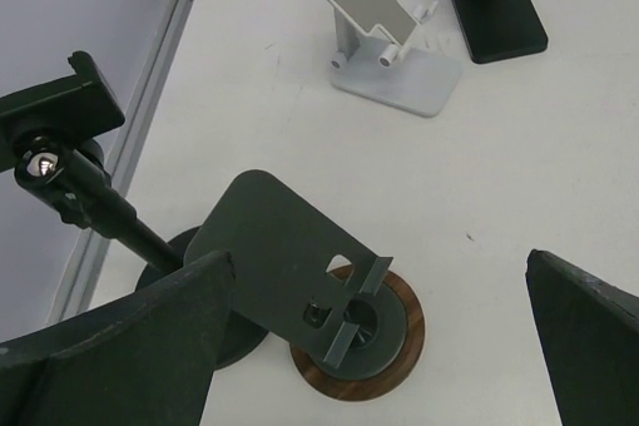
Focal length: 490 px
- From the wrist camera view, how far is the black ball-joint clamp stand at x=40, y=128 from the fingertips (mm)? A rough figure will do.
- 188 mm
